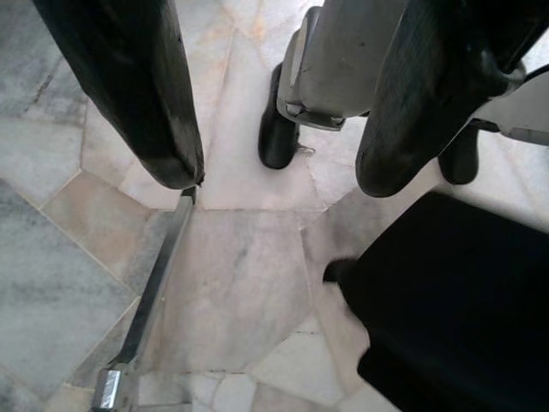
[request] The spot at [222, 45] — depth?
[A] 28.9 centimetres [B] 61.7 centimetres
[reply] B
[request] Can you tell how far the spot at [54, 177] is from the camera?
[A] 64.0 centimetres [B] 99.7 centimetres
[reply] A
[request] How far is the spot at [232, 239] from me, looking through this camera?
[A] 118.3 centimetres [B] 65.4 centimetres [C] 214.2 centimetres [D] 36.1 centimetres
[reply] B
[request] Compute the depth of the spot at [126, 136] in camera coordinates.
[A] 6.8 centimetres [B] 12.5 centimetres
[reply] A
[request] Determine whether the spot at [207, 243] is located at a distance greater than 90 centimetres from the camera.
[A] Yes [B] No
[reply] B
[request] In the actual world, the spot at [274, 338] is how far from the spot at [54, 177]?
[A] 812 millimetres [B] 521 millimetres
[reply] B
